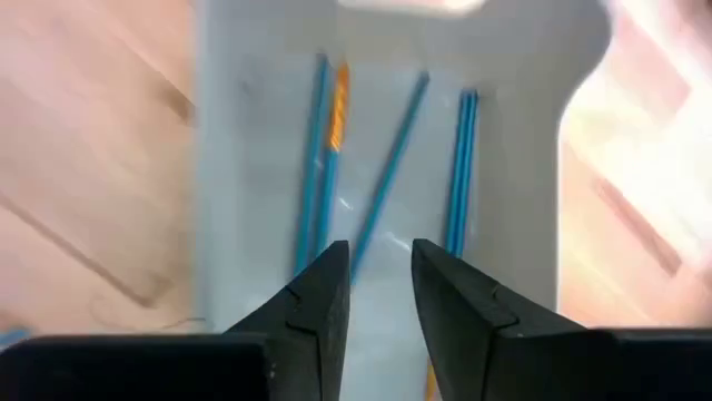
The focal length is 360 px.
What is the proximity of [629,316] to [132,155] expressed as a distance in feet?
0.968

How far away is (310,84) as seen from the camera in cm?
18.4

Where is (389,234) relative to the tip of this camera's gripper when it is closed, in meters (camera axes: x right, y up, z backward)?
(0.009, 0.001, -0.084)

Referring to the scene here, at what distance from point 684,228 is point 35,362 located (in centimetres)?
31.5

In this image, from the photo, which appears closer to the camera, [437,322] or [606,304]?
[437,322]

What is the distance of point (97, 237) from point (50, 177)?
0.108 feet

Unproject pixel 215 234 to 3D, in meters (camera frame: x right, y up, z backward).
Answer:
(-0.066, -0.016, -0.175)

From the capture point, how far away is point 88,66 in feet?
0.537

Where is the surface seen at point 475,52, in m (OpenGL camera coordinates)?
(0.069, 0.082, -0.202)

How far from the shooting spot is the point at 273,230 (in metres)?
0.181

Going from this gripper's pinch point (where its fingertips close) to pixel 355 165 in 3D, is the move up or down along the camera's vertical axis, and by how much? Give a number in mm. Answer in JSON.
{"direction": "up", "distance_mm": 37}

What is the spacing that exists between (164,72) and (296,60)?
0.063 m

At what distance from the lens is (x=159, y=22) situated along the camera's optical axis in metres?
0.170

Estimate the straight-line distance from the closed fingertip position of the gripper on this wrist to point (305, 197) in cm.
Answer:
8.4

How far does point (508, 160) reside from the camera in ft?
0.653

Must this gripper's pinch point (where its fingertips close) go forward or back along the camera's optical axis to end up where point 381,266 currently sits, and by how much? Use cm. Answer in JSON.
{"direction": "forward", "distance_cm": 8.4}

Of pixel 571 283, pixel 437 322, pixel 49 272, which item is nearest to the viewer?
pixel 437 322

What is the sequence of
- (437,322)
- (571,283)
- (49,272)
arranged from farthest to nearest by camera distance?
(571,283) → (49,272) → (437,322)

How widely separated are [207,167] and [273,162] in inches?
1.22

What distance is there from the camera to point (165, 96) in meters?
0.170

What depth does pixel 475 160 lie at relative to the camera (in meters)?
0.202

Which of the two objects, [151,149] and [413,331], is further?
[413,331]

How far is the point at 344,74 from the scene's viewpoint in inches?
7.36

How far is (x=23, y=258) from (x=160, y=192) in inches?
2.50

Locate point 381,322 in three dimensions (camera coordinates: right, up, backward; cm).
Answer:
(1.5, -6.4, -19.3)

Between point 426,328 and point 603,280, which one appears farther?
point 603,280

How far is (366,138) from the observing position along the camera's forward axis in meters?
0.190
